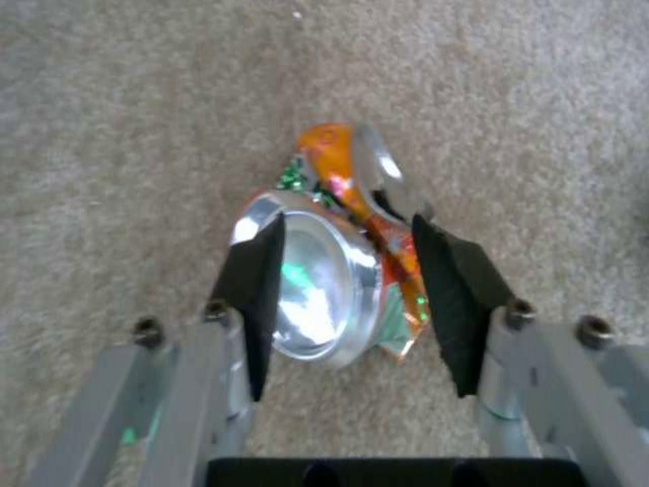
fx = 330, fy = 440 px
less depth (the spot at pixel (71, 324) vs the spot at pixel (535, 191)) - the spot at pixel (71, 324)
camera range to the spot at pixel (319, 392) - 0.158 meters
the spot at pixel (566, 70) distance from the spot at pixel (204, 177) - 0.241 meters
